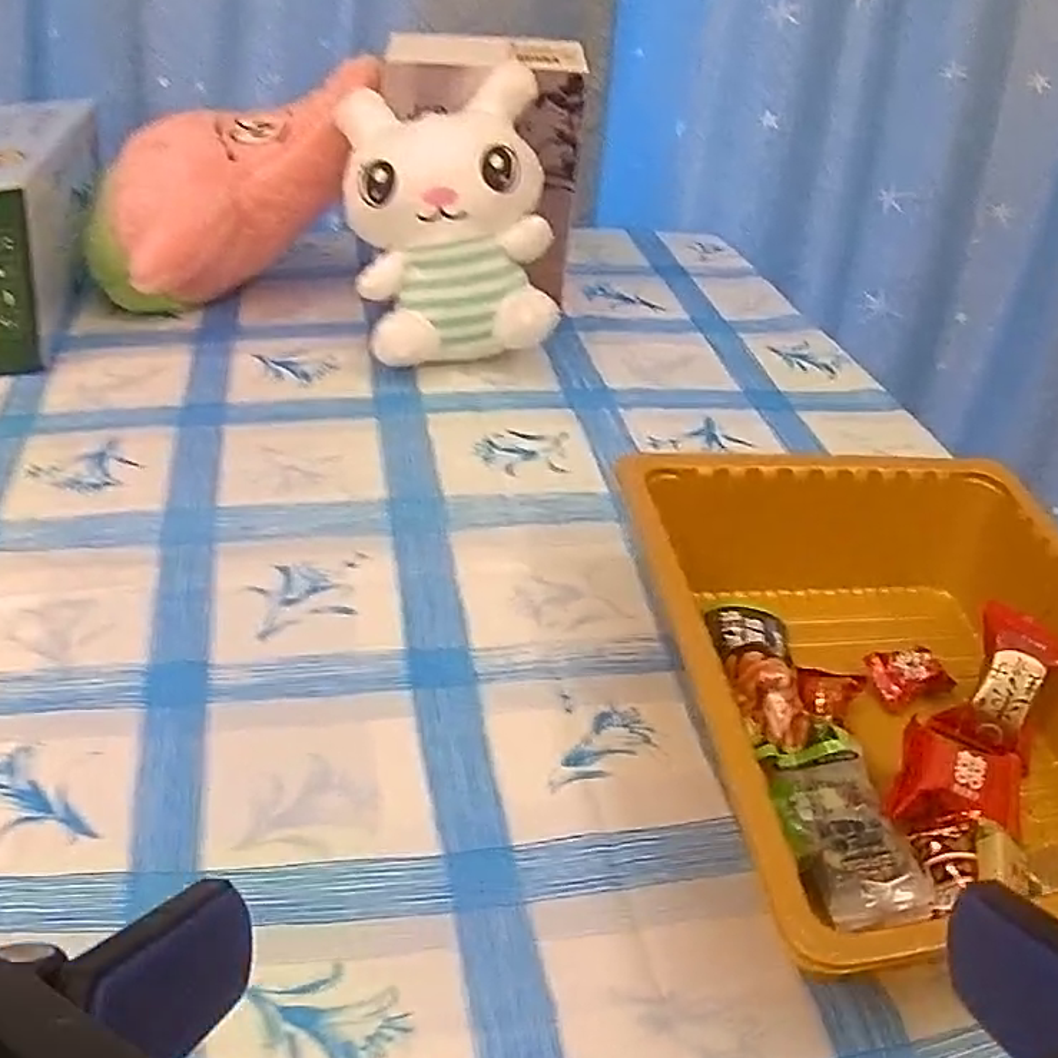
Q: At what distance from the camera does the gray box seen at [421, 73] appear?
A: approx. 628 mm
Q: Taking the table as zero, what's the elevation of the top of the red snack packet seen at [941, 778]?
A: approx. 35 mm
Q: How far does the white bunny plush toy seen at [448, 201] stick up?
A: approx. 148 mm
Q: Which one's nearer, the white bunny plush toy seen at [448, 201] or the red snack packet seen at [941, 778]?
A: the red snack packet
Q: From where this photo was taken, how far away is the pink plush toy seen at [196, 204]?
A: approx. 633 mm
